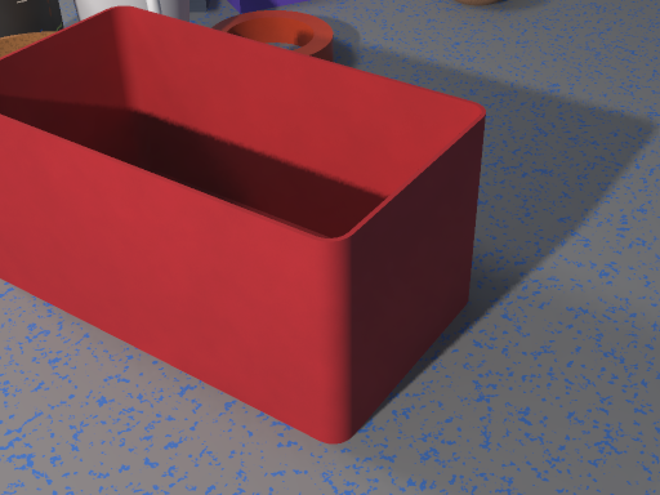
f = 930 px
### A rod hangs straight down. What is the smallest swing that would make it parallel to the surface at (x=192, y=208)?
about 0 degrees

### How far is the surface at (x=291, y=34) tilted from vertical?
about 0 degrees

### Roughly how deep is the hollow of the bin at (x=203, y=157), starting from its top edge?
about 12.1 cm

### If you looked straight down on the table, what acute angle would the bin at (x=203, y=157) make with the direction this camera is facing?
about 55 degrees

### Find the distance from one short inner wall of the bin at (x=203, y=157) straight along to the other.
about 25.9 cm

